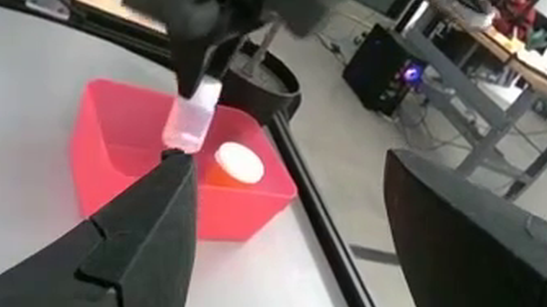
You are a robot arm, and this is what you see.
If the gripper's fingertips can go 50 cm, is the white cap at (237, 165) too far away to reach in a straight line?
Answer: no
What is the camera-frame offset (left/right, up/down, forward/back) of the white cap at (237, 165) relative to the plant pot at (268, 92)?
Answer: left 2.9 cm, down 6.3 cm, back 8.5 cm
